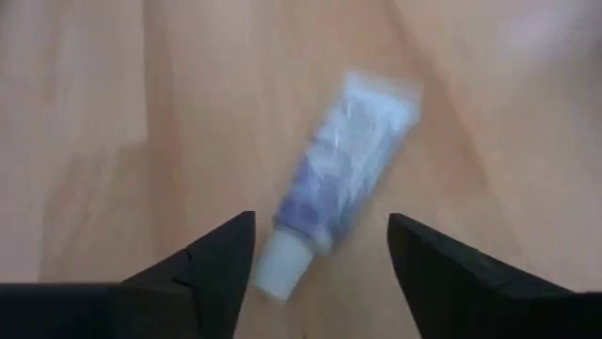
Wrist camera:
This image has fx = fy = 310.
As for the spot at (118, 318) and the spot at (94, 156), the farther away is the spot at (94, 156).
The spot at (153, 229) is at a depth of 128 millimetres.
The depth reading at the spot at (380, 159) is 121 millimetres.
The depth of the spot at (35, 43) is 176 millimetres.
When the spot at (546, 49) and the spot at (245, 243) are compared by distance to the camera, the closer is the spot at (245, 243).
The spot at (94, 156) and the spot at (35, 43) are 93 millimetres apart.
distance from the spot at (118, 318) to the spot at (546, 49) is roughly 210 millimetres
